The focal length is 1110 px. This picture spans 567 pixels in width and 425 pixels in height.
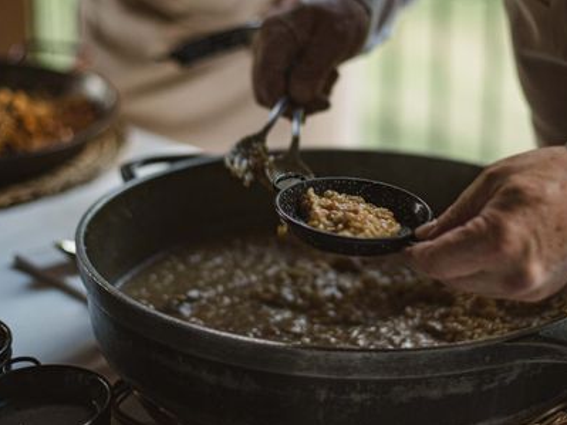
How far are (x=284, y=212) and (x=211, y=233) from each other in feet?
1.68

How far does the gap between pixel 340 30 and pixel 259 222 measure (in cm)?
33

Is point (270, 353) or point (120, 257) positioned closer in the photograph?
point (270, 353)

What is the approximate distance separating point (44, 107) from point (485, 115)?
3.53 metres

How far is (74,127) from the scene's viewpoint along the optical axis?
2.22m

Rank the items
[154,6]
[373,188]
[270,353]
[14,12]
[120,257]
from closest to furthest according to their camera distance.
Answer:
[270,353] → [373,188] → [120,257] → [154,6] → [14,12]

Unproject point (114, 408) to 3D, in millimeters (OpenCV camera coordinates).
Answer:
(-198, 230, 1315)

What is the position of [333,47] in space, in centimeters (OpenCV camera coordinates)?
(8, -26, 172)

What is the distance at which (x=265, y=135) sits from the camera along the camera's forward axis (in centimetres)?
159

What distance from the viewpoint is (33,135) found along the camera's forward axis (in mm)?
2136

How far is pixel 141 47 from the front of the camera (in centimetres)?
300

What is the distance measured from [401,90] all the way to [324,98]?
454 cm

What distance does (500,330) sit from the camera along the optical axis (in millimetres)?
1386

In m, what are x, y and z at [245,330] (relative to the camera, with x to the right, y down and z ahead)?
(-0.05, 0.15, 1.43)

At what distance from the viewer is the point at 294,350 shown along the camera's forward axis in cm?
109

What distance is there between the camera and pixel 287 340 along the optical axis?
139cm

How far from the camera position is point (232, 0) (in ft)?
9.69

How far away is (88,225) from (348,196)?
37cm

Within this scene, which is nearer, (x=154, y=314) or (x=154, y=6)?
(x=154, y=314)

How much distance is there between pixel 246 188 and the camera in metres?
1.74

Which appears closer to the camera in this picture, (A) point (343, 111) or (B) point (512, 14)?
(B) point (512, 14)

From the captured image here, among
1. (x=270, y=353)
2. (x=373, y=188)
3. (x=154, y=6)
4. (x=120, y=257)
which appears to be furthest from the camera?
(x=154, y=6)

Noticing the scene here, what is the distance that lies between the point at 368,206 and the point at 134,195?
0.45 meters
